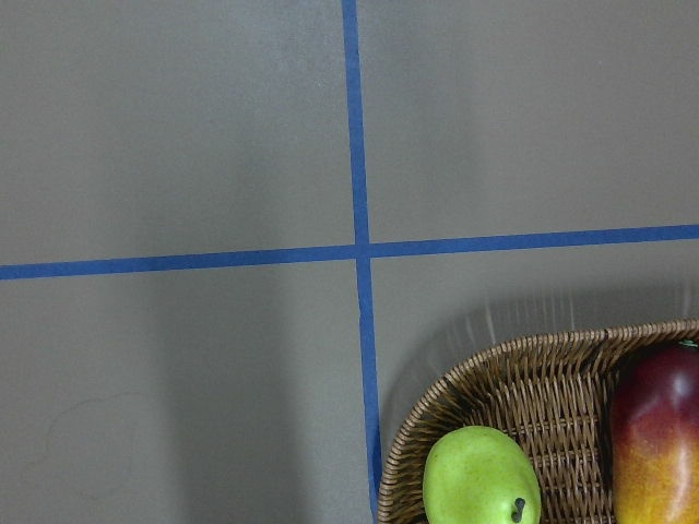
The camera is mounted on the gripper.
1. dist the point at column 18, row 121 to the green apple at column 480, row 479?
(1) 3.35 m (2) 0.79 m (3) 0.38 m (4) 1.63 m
3
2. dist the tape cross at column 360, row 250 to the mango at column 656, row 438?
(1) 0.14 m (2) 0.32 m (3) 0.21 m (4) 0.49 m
3
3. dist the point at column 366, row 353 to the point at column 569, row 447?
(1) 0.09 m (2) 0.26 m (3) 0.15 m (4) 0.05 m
3
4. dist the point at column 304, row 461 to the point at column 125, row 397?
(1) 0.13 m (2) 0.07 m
1
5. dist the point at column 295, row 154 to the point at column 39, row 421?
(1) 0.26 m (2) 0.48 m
1
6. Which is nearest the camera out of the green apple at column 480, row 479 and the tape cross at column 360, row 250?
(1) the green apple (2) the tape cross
1
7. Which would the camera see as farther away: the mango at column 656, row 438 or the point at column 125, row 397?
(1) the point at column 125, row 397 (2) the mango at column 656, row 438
1
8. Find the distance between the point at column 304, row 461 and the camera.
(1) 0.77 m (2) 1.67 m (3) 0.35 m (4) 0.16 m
3
